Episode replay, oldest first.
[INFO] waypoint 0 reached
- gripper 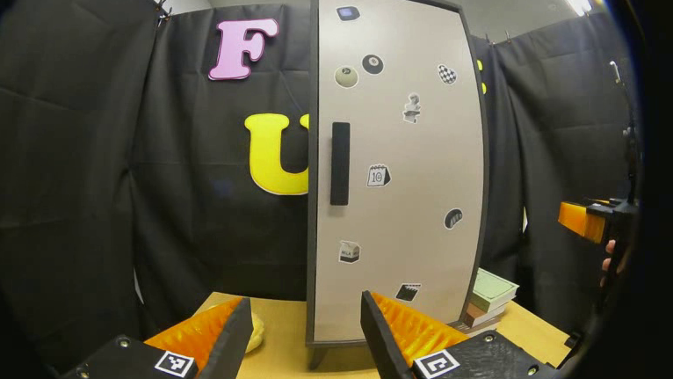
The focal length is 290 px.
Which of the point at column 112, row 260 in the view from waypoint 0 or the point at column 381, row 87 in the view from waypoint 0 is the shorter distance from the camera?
the point at column 381, row 87 in the view from waypoint 0
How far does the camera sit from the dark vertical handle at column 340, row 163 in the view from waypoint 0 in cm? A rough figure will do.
48 centimetres
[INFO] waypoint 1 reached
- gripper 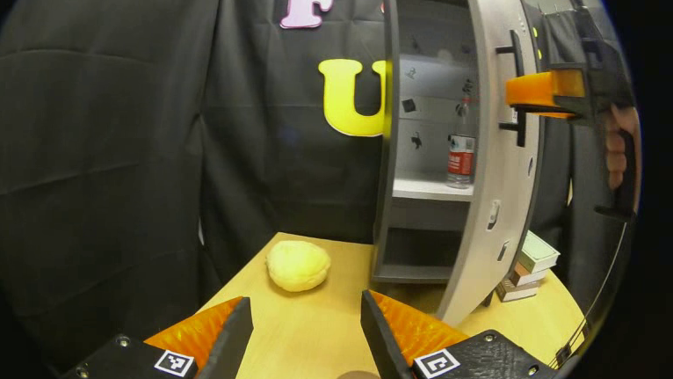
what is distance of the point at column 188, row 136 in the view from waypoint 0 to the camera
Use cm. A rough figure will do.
97 centimetres
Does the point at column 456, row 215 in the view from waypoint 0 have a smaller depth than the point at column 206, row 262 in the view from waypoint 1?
yep
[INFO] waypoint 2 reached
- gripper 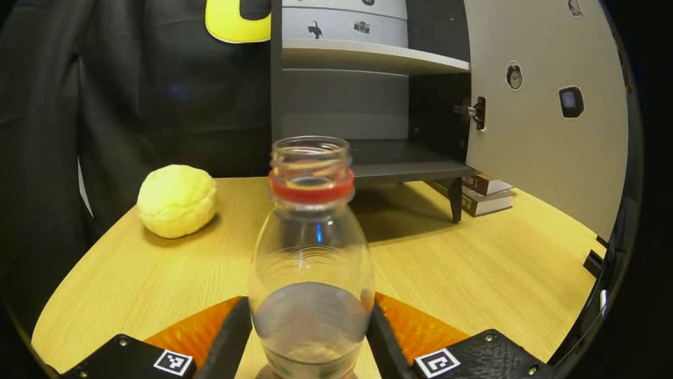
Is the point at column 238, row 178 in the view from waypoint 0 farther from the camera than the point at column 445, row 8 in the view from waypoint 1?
yep
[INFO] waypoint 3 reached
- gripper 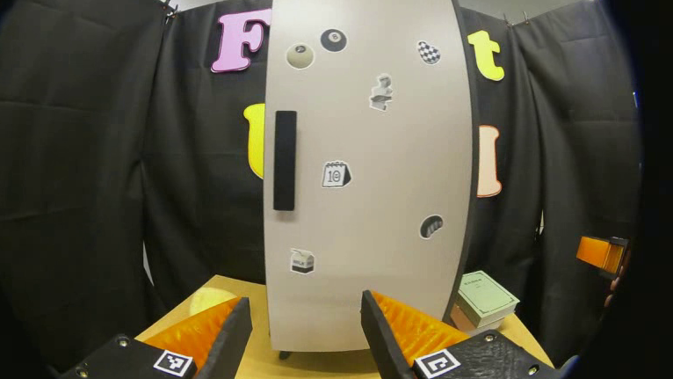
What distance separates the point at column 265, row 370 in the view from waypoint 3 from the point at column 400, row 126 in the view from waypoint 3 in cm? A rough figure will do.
69 centimetres
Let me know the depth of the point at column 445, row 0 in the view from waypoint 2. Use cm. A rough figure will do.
44 centimetres
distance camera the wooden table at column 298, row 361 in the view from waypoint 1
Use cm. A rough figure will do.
44 centimetres
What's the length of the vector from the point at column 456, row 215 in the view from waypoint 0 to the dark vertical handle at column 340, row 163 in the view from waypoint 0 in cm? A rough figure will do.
27 centimetres
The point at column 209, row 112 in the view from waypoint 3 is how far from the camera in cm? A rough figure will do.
99 centimetres
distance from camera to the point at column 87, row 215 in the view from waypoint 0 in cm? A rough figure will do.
76 centimetres
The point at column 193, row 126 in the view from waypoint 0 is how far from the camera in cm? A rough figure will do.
96 centimetres
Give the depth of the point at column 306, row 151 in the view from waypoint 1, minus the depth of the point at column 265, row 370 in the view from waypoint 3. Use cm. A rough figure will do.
54 centimetres
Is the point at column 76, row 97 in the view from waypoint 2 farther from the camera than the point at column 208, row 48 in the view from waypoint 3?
nope
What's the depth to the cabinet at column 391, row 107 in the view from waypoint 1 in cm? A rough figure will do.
49 centimetres
